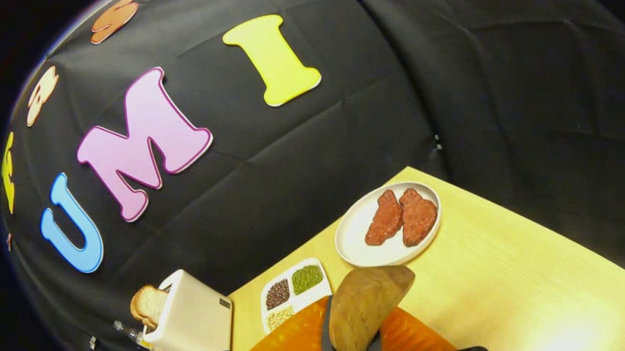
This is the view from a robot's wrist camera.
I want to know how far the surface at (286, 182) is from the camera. roughly 61.3 centimeters
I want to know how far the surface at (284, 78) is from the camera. roughly 57.4 centimeters
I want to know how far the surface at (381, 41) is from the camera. roughly 62.9 centimeters
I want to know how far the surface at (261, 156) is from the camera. roughly 58.5 centimeters
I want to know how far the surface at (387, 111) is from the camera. roughly 67.0 centimeters
